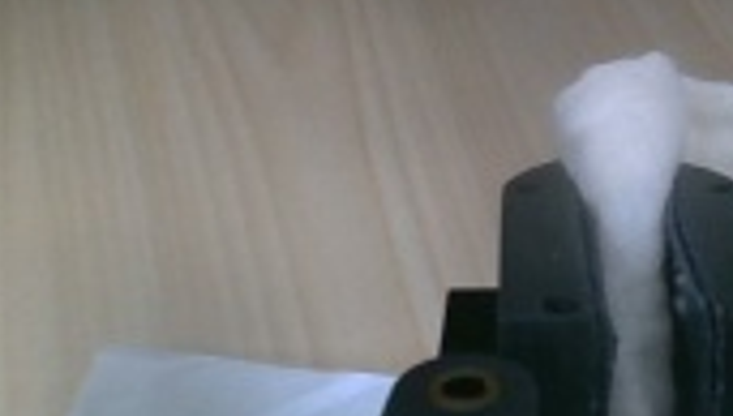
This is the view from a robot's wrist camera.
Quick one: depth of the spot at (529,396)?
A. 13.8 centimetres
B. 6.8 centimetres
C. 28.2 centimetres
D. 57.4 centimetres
B. 6.8 centimetres
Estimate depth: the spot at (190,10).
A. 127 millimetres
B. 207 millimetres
B. 207 millimetres
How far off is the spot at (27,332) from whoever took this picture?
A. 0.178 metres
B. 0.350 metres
A. 0.178 metres
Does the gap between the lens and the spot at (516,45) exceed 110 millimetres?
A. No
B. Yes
B. Yes
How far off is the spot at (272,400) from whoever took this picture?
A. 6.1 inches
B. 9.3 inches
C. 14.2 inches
A. 6.1 inches
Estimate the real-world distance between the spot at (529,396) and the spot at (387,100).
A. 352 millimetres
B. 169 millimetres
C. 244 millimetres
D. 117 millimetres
D. 117 millimetres
